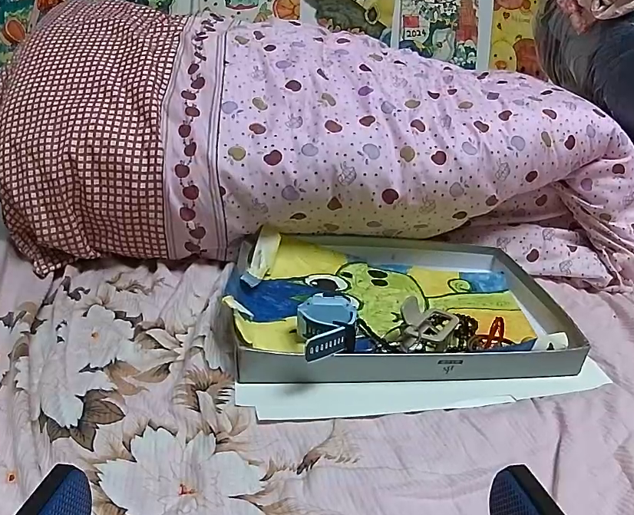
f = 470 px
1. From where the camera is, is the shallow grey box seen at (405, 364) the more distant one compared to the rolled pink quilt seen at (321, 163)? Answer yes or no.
no
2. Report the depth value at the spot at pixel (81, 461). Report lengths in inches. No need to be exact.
Roughly 10 inches from the viewpoint.
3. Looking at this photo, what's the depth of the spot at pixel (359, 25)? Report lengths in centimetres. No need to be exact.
The depth is 119 centimetres.
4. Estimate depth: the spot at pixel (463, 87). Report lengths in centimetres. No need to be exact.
The spot at pixel (463, 87) sits about 62 centimetres away.
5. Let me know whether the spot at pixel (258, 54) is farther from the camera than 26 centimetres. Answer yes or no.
yes
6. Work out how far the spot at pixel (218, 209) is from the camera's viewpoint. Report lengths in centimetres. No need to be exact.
52 centimetres or so.
